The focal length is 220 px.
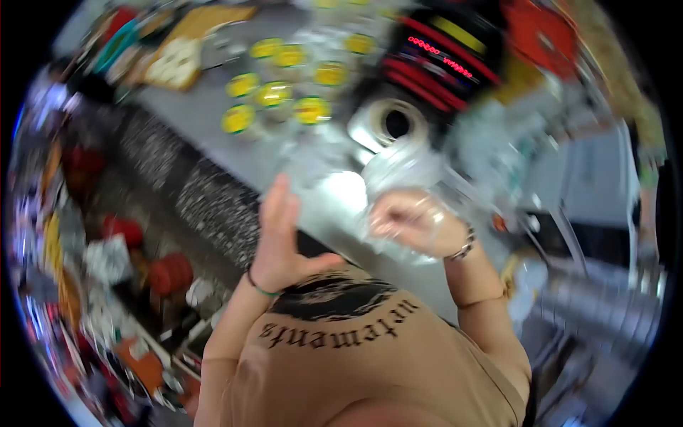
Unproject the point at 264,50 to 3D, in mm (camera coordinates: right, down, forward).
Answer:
(-202, -442, 427)

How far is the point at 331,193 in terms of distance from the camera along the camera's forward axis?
0.607 m

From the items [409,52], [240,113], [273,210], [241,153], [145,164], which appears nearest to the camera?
[273,210]

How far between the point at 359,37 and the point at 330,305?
2.058 ft

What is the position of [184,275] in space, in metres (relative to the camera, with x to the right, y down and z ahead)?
(-1.141, 0.423, 1.259)

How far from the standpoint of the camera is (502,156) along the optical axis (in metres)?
0.479

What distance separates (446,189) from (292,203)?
0.566 meters

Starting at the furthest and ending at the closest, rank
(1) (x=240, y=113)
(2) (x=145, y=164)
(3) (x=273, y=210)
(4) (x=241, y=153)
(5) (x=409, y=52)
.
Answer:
(2) (x=145, y=164)
(4) (x=241, y=153)
(1) (x=240, y=113)
(5) (x=409, y=52)
(3) (x=273, y=210)

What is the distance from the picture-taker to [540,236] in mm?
573

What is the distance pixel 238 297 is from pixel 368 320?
0.601ft

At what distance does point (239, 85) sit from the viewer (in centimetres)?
46.2

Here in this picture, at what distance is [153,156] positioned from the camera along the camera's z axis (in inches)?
50.09

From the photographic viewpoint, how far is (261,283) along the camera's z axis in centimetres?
25.9

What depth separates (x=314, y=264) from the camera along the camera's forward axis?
10.02 inches

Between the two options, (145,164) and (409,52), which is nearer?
(409,52)

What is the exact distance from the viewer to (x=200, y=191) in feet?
4.450

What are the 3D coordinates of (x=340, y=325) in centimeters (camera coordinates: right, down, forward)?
(-0.1, 12.4, 23.0)

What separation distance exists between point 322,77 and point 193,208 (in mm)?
1423

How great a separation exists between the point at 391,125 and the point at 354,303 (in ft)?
1.965

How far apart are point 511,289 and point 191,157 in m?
2.112

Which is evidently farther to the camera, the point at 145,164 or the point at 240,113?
the point at 145,164

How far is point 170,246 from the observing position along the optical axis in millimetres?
1297

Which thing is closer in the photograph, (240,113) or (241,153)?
(240,113)
